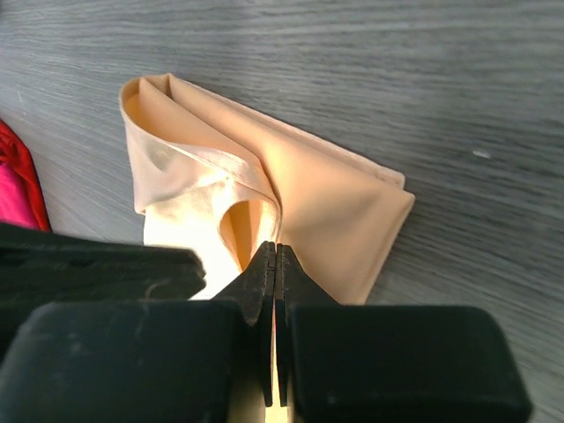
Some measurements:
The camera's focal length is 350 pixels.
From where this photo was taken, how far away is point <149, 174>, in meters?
Depth: 0.17m.
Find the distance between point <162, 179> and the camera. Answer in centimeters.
17cm from the camera.
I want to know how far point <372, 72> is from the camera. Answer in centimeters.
I'd estimate 11cm.
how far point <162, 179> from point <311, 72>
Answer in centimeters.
roughly 9cm
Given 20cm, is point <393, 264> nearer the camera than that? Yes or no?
Yes
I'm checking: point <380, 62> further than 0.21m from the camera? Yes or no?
No
